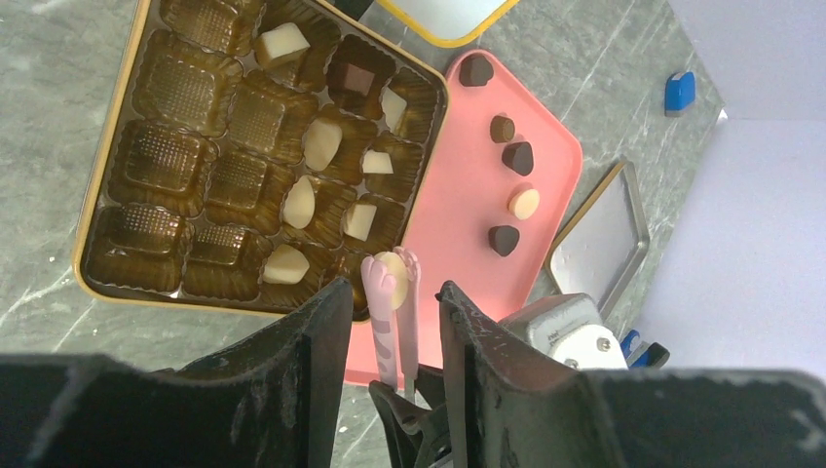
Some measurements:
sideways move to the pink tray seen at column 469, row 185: right by 5.8 centimetres
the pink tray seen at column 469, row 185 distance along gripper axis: 20.9 centimetres
